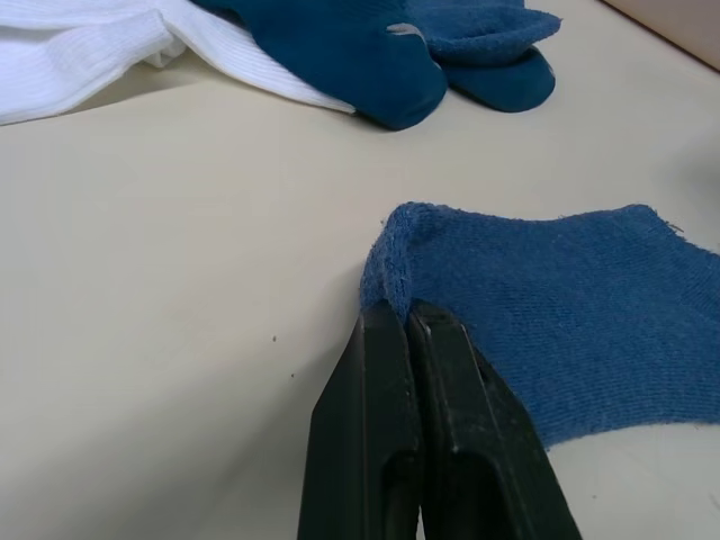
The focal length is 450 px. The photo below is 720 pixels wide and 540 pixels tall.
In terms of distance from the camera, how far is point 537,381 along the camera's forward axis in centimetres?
11.7

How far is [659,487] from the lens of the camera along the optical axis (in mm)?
117

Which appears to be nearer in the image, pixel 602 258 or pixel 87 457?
pixel 87 457

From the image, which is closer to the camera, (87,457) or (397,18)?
(87,457)

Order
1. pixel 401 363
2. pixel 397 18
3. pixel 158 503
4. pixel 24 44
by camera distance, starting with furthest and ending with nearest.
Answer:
pixel 397 18 → pixel 24 44 → pixel 158 503 → pixel 401 363

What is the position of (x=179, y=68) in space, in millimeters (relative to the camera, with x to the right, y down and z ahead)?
(-75, -84, 186)

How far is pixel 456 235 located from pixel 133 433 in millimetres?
101

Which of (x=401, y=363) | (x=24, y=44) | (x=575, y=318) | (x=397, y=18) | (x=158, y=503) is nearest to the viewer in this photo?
(x=401, y=363)

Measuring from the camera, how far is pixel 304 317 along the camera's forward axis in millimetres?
126

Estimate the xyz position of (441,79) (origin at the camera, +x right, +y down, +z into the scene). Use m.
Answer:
(0.039, -0.089, 0.208)

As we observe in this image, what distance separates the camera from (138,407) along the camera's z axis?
105mm

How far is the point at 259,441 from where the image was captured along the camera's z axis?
0.348 feet

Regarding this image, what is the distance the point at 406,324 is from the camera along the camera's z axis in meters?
0.085

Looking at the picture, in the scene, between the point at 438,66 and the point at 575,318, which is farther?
the point at 438,66

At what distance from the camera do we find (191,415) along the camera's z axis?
0.349 feet

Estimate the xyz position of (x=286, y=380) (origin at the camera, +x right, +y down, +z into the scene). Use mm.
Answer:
(-18, 29, 115)

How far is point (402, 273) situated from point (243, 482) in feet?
0.194

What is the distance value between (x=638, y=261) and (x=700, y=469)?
0.067 m

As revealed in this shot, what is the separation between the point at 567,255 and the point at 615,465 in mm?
64

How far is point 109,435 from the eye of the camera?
0.101 metres

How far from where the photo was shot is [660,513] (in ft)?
0.375

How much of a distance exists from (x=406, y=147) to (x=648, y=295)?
104mm
